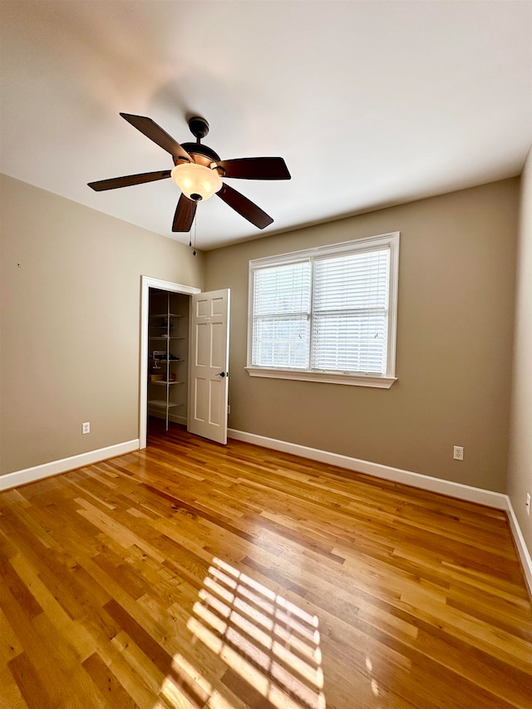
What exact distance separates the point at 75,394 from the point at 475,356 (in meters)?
3.88

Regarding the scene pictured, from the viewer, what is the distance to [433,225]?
266cm

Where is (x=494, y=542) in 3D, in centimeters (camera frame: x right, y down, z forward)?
(158, 130, 198)

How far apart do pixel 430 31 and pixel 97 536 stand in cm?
332

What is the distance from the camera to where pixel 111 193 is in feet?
8.91

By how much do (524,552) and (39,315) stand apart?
4180 millimetres

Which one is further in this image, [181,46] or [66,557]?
[66,557]

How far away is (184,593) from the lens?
1497 mm

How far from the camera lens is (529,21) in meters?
1.23

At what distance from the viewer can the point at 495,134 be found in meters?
1.87

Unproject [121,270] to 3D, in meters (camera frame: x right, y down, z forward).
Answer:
(-1.69, -0.99, 3.35)

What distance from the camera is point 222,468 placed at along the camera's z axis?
307 centimetres

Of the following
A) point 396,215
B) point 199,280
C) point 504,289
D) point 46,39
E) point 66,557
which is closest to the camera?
point 46,39

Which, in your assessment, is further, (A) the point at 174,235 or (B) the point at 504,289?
(A) the point at 174,235

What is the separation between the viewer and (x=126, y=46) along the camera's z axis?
1.38m

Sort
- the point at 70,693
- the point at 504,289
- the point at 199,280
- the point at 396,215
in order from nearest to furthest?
the point at 70,693 < the point at 504,289 < the point at 396,215 < the point at 199,280

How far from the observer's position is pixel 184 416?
15.6ft

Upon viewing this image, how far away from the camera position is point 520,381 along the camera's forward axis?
6.69ft

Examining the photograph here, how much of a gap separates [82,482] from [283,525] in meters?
1.94

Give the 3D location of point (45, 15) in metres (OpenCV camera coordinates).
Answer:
(-0.97, -1.49, 1.25)

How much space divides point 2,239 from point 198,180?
81.0 inches

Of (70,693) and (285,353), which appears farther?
(285,353)

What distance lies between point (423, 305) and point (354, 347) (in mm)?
761
